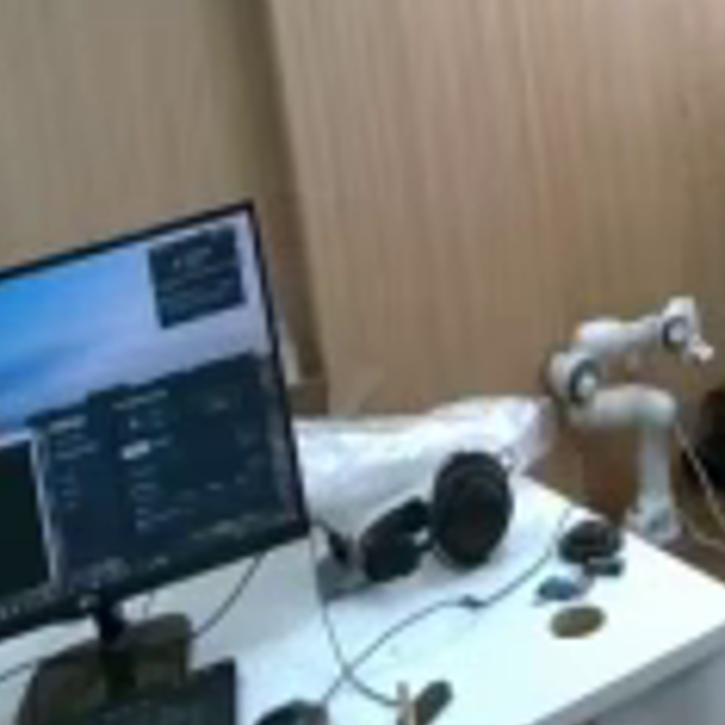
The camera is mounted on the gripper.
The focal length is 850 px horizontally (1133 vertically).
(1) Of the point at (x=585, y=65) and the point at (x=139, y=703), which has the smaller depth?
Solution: point at (x=139, y=703)
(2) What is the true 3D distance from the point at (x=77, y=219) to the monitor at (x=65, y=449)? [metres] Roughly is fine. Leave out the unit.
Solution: 1.7
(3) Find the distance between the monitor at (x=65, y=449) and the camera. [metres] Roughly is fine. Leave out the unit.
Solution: 1.0
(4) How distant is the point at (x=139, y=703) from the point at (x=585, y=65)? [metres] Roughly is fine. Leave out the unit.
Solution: 2.4
